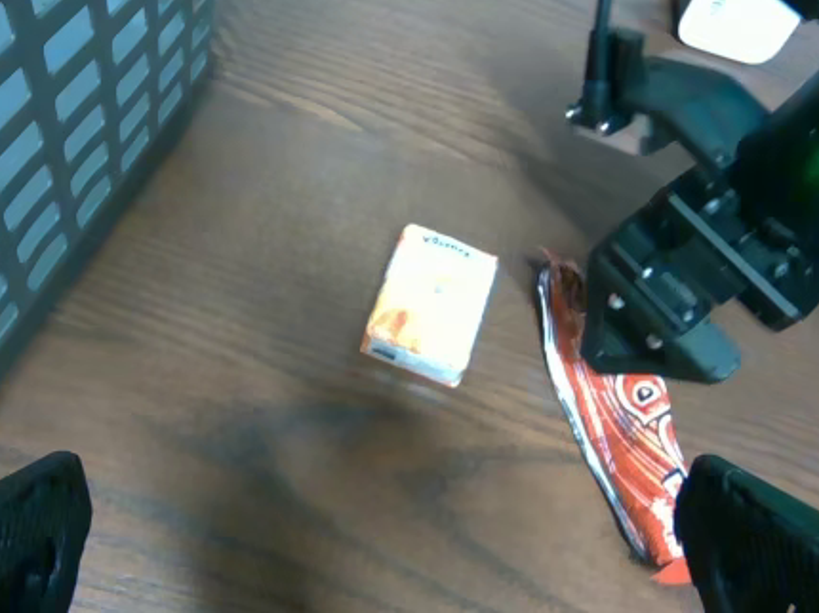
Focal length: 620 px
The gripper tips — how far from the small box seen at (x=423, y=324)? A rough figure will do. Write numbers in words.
twenty-one centimetres
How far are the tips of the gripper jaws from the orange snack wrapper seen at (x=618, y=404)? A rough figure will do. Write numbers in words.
twenty-five centimetres
